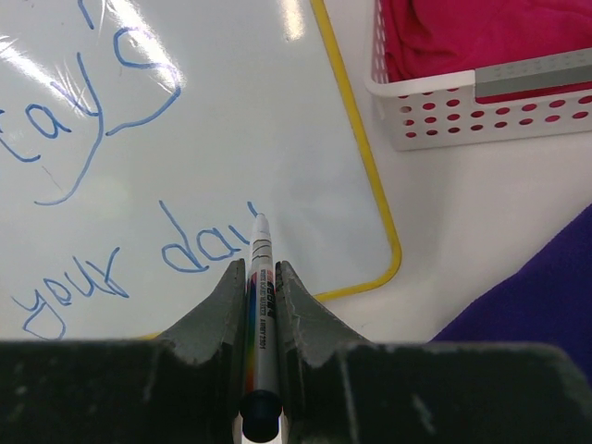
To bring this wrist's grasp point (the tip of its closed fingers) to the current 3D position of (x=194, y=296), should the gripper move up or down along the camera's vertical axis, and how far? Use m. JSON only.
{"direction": "down", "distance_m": 0.036}

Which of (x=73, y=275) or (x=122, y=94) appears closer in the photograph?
(x=122, y=94)

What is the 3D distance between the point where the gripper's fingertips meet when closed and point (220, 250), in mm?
119

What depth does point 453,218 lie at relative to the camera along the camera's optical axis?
287 millimetres

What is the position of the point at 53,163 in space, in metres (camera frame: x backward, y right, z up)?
(-0.240, -0.153, 0.037)

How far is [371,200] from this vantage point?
0.25 metres

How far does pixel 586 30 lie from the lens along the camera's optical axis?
0.795 ft

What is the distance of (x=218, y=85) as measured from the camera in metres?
0.21

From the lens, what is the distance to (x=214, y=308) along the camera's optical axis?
0.10 metres

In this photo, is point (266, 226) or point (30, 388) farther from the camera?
point (266, 226)

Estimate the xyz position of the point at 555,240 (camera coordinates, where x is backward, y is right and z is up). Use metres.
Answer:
(-0.248, 0.154, -0.011)

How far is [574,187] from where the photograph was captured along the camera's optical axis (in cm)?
26.8

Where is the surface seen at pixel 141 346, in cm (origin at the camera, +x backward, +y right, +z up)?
(-3.3, -1.3, -1.1)

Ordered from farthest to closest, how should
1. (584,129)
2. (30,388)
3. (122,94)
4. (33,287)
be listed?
1. (33,287)
2. (584,129)
3. (122,94)
4. (30,388)

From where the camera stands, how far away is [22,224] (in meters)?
0.27

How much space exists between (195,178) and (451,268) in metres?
0.18

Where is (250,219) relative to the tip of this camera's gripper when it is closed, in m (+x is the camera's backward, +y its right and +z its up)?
(-0.101, -0.016, 0.019)

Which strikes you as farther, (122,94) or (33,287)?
(33,287)

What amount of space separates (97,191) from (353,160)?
16.1 centimetres

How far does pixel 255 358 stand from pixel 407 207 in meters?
0.23

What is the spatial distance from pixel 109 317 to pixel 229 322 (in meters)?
0.26

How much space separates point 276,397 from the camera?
0.279ft

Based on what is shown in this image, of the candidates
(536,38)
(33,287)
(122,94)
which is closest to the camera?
(122,94)

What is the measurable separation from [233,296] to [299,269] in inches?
6.26

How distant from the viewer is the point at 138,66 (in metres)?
0.21

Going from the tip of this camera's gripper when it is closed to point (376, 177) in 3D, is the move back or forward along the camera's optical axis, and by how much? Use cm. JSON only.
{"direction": "forward", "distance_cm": 8.0}

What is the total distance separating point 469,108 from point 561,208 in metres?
0.09
